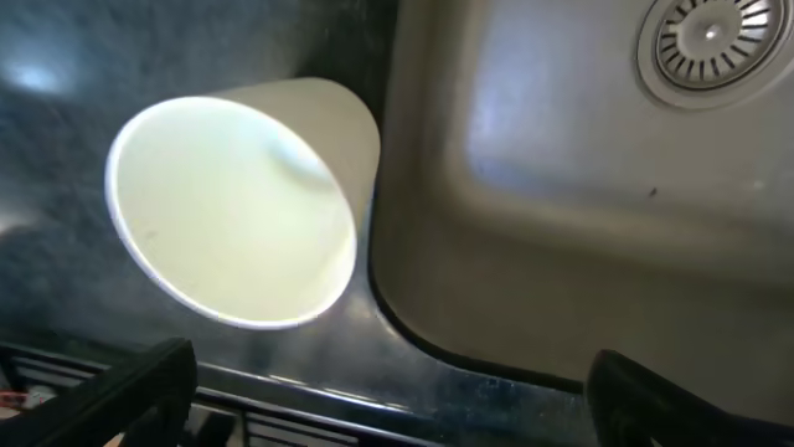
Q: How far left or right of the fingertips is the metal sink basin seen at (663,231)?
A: 16.6 cm to the right
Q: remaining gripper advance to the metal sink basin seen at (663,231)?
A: 15.3 cm
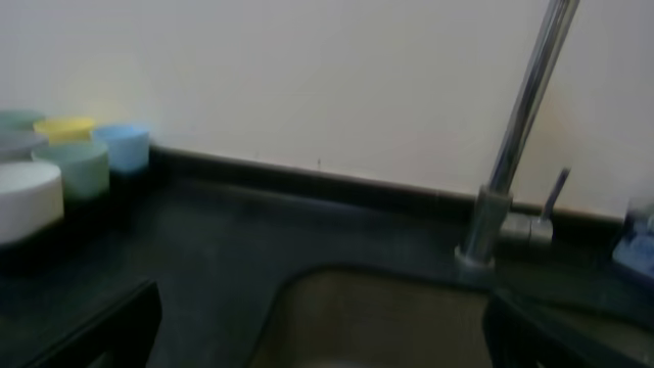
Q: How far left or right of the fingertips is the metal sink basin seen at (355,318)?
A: 2.5 cm to the right
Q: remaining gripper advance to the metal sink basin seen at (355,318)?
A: 14.9 cm
